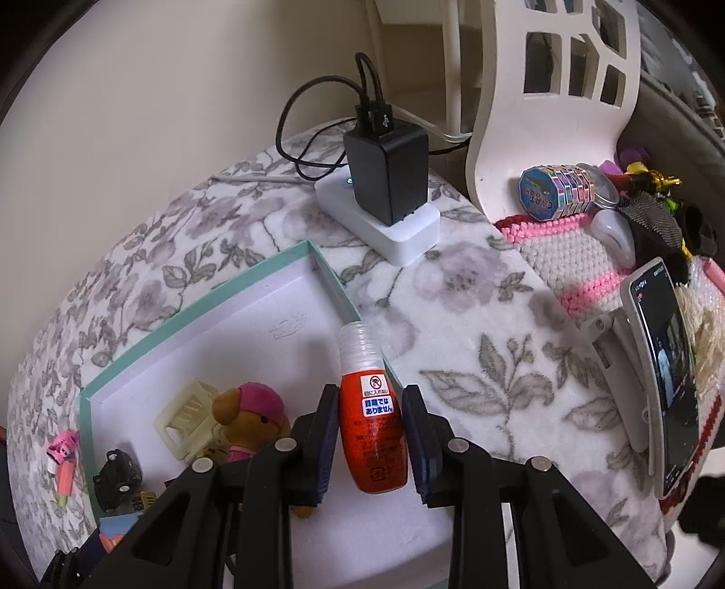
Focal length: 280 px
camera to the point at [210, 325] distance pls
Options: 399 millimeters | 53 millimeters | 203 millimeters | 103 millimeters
203 millimeters
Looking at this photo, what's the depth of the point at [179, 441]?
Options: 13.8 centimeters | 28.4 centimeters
13.8 centimeters
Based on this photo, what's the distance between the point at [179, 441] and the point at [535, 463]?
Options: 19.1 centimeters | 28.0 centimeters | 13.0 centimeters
19.1 centimeters
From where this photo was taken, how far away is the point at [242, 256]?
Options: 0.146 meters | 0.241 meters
0.241 meters
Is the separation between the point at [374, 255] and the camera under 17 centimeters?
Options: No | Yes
No
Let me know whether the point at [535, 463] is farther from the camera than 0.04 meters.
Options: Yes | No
Yes
